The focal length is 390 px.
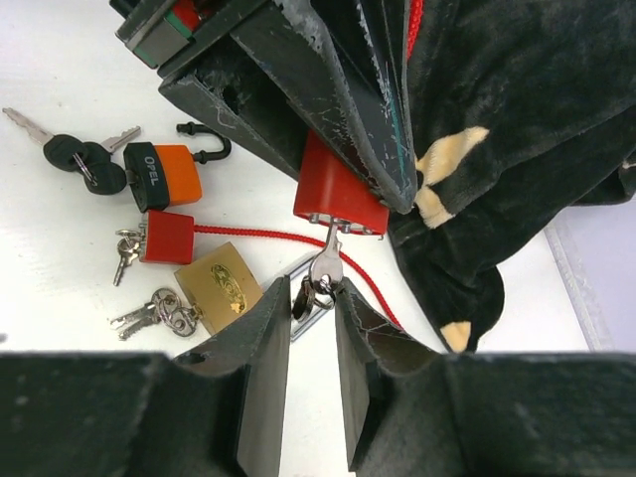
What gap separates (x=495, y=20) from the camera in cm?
29.5

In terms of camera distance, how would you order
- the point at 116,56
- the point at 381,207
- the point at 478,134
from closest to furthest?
1. the point at 381,207
2. the point at 116,56
3. the point at 478,134

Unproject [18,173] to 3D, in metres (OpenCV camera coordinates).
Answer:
(-0.180, -0.040, 0.230)

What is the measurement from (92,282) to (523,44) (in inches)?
13.80

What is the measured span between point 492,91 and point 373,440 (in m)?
0.32

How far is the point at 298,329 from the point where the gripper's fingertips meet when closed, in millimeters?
165

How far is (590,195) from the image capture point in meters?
0.48

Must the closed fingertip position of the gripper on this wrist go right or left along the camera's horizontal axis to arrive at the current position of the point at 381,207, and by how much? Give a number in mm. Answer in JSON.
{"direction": "right", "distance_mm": 23}

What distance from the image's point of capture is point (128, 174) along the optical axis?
25.2 centimetres

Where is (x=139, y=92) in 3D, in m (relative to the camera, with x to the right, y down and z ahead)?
(-0.133, -0.110, 0.288)

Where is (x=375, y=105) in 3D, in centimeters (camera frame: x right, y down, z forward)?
(1.7, -4.1, 11.8)

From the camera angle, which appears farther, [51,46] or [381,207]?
[51,46]

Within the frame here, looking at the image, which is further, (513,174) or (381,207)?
(513,174)

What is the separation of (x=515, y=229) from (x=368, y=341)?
1.092ft

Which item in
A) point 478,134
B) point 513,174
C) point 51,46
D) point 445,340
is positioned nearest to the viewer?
point 51,46

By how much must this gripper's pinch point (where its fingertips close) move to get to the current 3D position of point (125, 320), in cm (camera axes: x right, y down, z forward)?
(-11.8, 3.4, 9.1)

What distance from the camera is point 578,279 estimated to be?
57.1 centimetres

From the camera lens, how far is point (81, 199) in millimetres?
246

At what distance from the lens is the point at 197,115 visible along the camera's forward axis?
0.406 ft

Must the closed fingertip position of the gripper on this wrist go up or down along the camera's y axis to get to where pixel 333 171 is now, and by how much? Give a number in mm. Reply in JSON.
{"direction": "up", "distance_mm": 38}

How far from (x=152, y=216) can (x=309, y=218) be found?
16.0 cm

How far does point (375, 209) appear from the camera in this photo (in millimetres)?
130

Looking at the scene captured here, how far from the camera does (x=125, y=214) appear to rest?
0.848 ft

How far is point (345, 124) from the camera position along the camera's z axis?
10.1 centimetres

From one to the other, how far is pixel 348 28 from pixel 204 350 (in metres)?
0.09

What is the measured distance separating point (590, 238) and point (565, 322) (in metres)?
0.13

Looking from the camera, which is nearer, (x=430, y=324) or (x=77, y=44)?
(x=77, y=44)
